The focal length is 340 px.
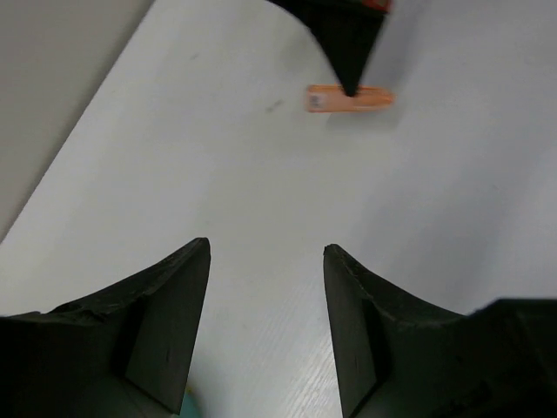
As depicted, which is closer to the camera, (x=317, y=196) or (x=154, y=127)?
(x=317, y=196)

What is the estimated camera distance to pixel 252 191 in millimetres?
430

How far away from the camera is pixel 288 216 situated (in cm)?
40.7

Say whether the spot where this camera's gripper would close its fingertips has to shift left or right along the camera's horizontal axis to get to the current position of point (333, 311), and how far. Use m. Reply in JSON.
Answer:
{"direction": "right", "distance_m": 0.026}

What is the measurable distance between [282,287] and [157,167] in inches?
9.84

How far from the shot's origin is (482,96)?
37.7 centimetres

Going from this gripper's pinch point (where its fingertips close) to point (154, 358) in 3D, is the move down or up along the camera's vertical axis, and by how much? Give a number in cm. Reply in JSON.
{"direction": "down", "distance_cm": 2.2}

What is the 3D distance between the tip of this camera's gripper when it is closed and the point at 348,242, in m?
0.245

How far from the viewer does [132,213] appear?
1.559ft

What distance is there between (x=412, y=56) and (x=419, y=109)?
0.241ft

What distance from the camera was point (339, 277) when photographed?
0.111 meters

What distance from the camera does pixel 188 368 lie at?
0.396 ft

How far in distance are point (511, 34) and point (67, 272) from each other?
64.2 centimetres

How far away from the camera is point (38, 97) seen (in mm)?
498

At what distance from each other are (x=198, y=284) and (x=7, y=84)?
0.508m

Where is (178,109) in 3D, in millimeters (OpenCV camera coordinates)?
(-146, -150, 499)

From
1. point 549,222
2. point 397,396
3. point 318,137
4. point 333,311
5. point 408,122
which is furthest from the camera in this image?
point 318,137

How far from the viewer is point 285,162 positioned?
427 mm

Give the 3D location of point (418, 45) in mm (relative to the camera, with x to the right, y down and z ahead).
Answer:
(171, -203, 415)

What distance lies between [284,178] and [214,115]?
145mm

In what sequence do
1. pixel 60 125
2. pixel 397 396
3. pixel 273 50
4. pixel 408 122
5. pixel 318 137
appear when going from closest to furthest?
pixel 397 396 → pixel 408 122 → pixel 318 137 → pixel 273 50 → pixel 60 125

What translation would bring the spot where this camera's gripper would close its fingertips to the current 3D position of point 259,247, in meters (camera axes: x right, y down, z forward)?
(-0.016, 0.026, 0.258)

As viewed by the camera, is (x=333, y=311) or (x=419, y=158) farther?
(x=419, y=158)

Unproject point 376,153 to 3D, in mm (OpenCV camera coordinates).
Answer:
(113, -68, 396)

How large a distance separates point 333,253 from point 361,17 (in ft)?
0.756

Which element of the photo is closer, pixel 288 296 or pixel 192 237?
pixel 288 296

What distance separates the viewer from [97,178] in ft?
1.677
